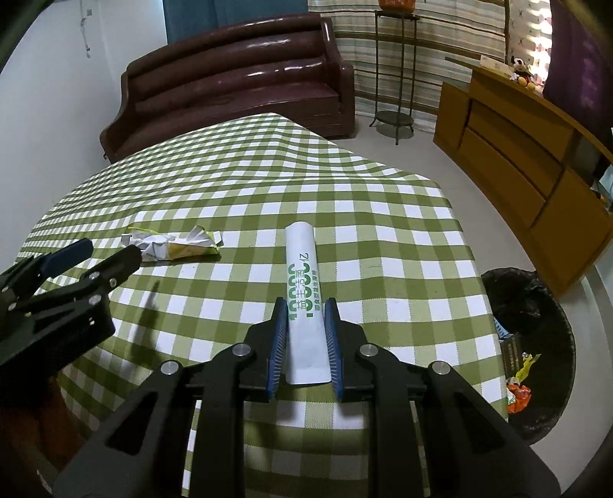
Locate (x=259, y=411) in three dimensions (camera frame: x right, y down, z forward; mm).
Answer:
(-24, 83, 97)

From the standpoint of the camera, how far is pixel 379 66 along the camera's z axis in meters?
1.296

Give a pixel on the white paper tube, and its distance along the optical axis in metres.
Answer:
(303, 303), 0.117 metres

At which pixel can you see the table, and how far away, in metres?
(383, 215), 0.170 metres

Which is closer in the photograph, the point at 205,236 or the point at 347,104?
the point at 205,236

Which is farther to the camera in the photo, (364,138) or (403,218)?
(364,138)

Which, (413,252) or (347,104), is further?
(347,104)

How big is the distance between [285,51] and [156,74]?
1082 millimetres

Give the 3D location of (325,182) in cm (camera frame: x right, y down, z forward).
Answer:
(1.7, -5.9, 20.7)

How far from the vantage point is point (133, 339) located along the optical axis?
0.122 metres

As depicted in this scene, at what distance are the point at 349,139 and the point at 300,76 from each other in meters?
0.635

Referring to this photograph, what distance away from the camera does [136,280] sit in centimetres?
15.5

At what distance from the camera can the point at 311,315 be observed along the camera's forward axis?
0.112 m

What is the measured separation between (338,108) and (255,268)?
1.470m

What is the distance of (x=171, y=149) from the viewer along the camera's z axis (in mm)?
357

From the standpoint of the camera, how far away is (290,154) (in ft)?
0.947

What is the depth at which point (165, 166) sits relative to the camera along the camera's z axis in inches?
12.14

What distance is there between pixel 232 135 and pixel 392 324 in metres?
0.364

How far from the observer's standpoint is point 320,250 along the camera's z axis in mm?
156
